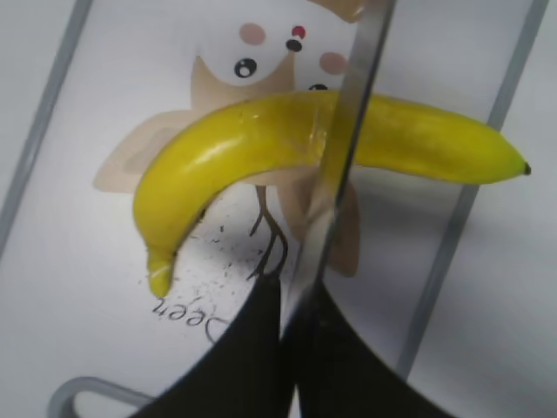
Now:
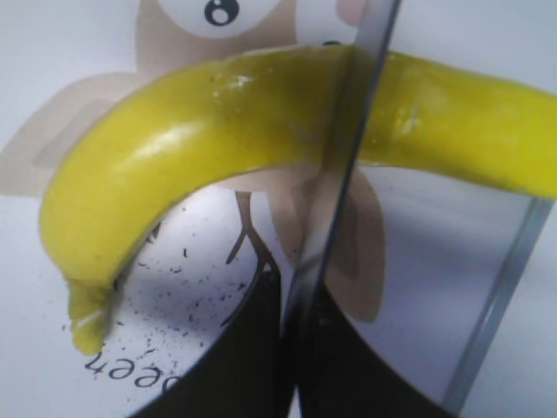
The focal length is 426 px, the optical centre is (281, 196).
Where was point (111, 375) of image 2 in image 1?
[170, 317]
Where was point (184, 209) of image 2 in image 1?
[221, 198]
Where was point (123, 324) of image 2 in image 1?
[179, 279]
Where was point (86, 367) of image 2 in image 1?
[153, 311]
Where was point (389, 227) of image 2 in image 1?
[362, 209]
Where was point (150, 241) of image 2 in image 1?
[199, 221]
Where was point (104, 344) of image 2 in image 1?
[166, 293]
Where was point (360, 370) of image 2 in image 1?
on the gripper
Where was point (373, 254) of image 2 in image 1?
[351, 228]
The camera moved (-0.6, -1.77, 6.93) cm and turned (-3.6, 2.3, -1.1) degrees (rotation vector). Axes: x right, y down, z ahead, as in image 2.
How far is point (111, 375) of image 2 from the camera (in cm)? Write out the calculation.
In image 1: (170, 317)
Lens distortion: small
Corrected for the turn = (170, 317) rotated by (3.6, -2.3, 1.1) degrees = (151, 287)
Shift in y = 287 - 375 = -88 px
Pixels from centre = 287 - 196 = 91 px
Depth = (focal length × move down - pixels from centre × move ahead) / shift = (426 × (-1.77) - 91 × 6.93) / (-88) = (-754.02 - 630.63) / (-88) = -1384.65 / (-88) = 15.7 cm
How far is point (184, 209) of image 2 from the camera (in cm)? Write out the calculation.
In image 1: (221, 198)
Lens distortion: small
Corrected for the turn = (221, 198) rotated by (3.6, -2.3, 1.1) degrees = (204, 170)
Shift in y = 170 - 209 = -39 px
Pixels from centre = 170 - 196 = -26 px
Depth = (focal length × move down - pixels from centre × move ahead) / shift = (426 × (-1.77) - (-26) × 6.93) / (-39) = (-754.02 - (-180.18)) / (-39) = -573.84 / (-39) = 14.7 cm
